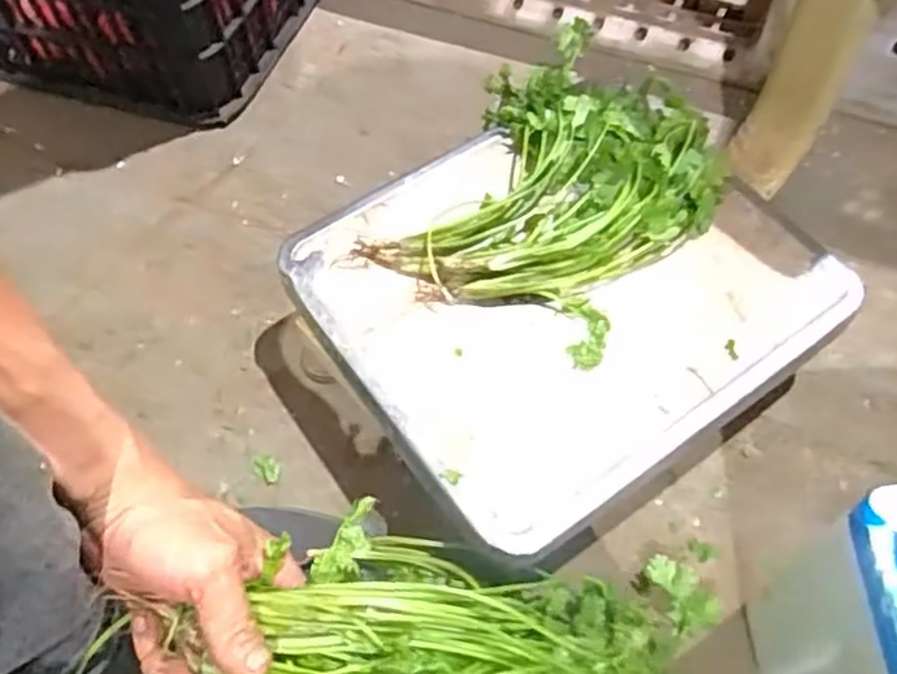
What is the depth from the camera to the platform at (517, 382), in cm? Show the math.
Edge pixels: (413, 474), (771, 205)
Actual size across the view ≈ 32.5 cm
Size in pixels = sqrt((771 - 413)^2 + (474 - 205)^2) = 448 px
Focal length ≈ 770 px
Distance from the camera = focal length * actual size / size in pixels = 770 * 32.5 / 448 = 55.9 cm
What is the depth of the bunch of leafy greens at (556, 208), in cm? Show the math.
Edge pixels: (584, 20), (390, 268)
Actual size across the view ≈ 23.5 cm
Size in pixels = sqrt((584 - 390)^2 + (268 - 20)^2) = 315 px
Distance from the camera = focal length * actual size / size in pixels = 770 * 23.5 / 315 = 57.4 cm
